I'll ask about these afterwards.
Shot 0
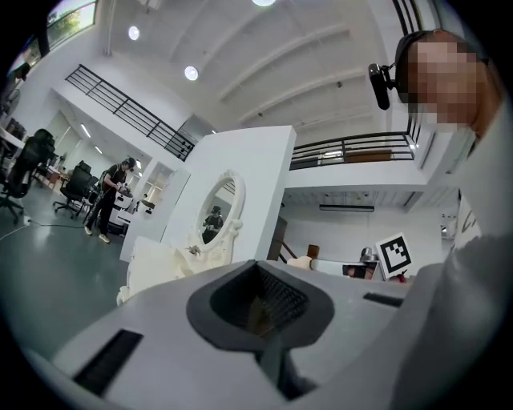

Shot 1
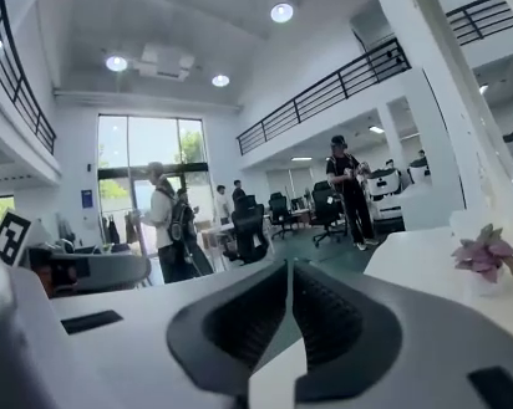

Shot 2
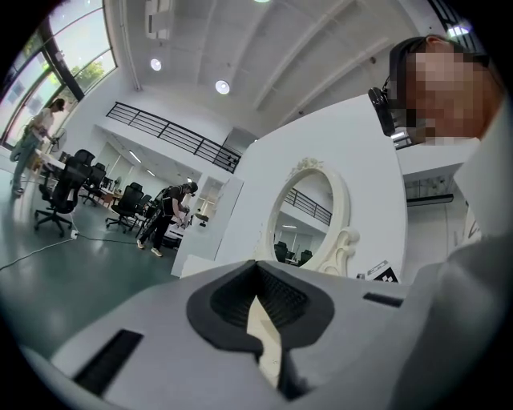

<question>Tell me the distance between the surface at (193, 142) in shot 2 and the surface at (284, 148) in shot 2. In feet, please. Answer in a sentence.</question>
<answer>Going straight from the surface at (193, 142) in shot 2 to the surface at (284, 148) in shot 2 covers 12.3 feet.</answer>
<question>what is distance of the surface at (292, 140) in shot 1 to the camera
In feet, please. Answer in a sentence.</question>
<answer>The camera sees the surface at (292, 140) in shot 1 at a depth of 15.6 feet.</answer>
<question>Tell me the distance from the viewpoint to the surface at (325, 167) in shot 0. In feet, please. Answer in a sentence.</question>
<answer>The surface at (325, 167) in shot 0 appears at a camera distance of 7.8 feet.</answer>
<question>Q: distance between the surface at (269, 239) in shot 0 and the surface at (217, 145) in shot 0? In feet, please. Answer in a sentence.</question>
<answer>The distance from the surface at (269, 239) in shot 0 to the surface at (217, 145) in shot 0 is 6.4 feet.</answer>
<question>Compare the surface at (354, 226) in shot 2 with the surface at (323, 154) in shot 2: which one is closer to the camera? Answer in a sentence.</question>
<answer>Of the surface at (354, 226) in shot 2 and the surface at (323, 154) in shot 2, the lower depth value goes to the surface at (354, 226) in shot 2.</answer>
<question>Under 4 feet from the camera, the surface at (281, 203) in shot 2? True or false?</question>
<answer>True</answer>
